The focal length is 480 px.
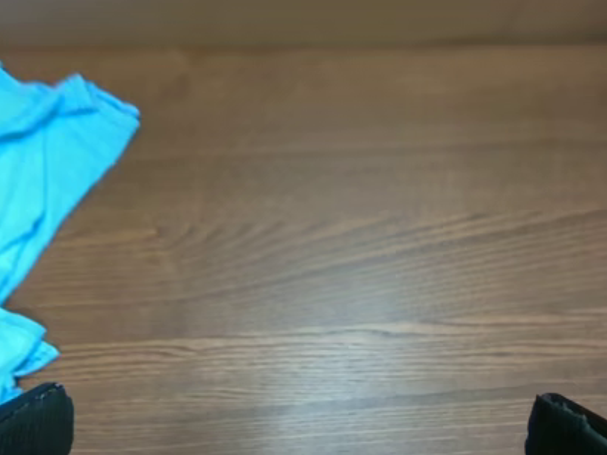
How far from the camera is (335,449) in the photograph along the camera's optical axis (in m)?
0.443

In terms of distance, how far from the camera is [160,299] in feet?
1.600

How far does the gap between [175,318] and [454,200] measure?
13.34 inches

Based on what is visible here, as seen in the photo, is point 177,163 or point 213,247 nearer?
point 213,247

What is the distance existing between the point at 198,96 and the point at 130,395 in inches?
13.90

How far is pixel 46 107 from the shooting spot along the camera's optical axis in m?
0.545

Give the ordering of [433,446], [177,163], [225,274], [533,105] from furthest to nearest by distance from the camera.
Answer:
1. [533,105]
2. [177,163]
3. [225,274]
4. [433,446]

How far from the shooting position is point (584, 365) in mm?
493

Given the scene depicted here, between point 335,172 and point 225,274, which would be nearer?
point 225,274

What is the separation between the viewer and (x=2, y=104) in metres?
0.552

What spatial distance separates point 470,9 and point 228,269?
44.4 centimetres

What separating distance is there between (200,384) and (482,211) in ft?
1.196

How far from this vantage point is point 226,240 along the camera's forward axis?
1.705 ft

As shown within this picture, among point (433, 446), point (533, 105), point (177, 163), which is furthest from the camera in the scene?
point (533, 105)

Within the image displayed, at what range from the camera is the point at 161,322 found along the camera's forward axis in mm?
478

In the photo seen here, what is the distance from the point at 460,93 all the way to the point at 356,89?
0.136 metres

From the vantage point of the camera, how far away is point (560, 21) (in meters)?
0.645

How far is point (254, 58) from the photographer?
24.60 inches

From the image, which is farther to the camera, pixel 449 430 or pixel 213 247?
pixel 213 247

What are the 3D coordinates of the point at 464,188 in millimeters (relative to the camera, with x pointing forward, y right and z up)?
(569, 190, 46)

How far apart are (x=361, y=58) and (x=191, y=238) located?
330mm

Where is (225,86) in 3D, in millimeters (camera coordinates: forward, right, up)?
(604, -98, 176)

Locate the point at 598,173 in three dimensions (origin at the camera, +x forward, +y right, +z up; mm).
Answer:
(593, 366, 67)
